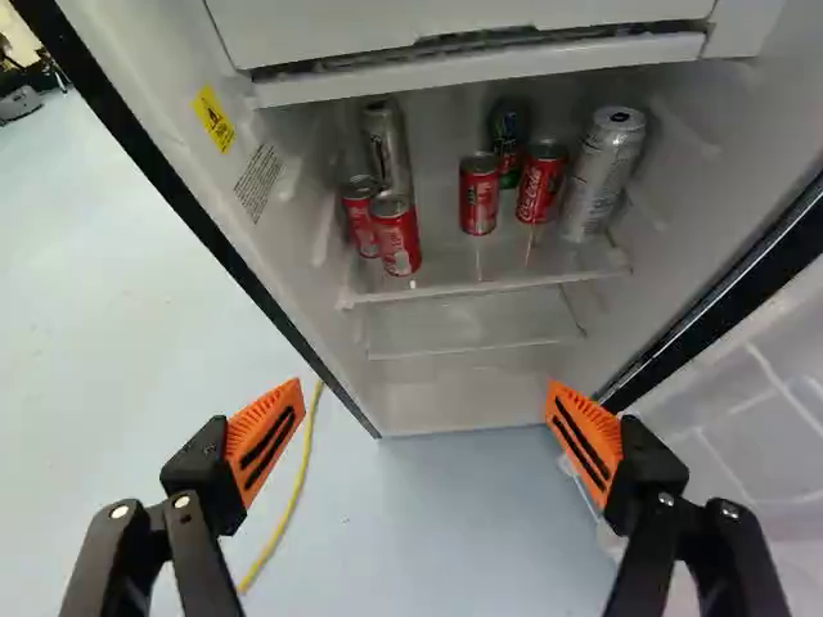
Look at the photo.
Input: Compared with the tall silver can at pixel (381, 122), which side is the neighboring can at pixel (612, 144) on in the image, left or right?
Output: right
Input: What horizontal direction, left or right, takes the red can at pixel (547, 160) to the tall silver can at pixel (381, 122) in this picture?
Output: left
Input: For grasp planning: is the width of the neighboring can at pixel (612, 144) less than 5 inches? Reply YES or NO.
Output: YES
